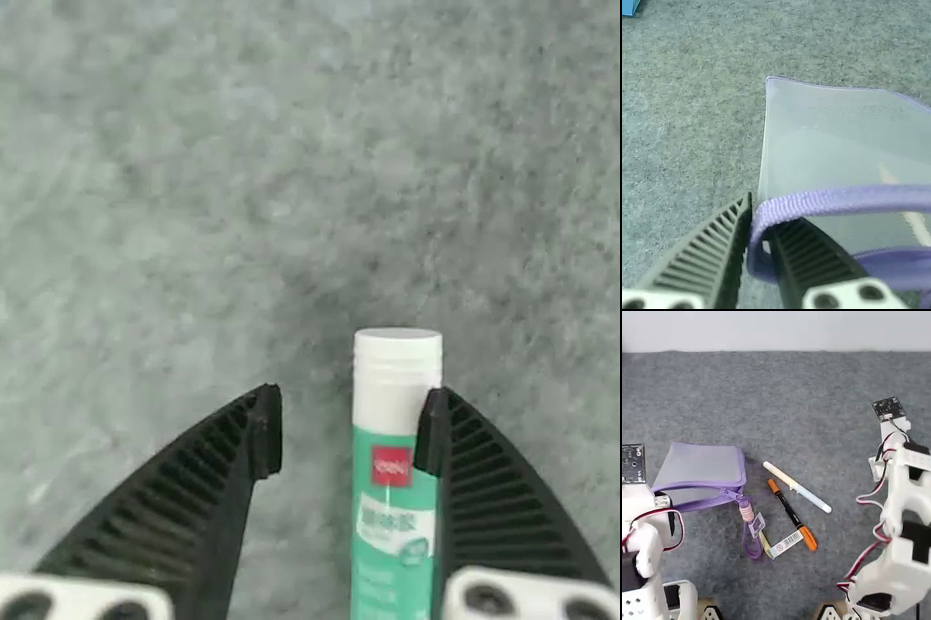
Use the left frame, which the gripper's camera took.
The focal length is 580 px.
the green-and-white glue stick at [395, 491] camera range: 0.129 metres
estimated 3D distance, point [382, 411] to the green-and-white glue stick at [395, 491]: 0.018 metres
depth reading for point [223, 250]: 0.142 metres
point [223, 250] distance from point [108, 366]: 0.038 metres
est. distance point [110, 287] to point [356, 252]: 0.060 metres
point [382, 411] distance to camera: 0.130 metres
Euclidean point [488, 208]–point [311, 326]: 0.055 metres
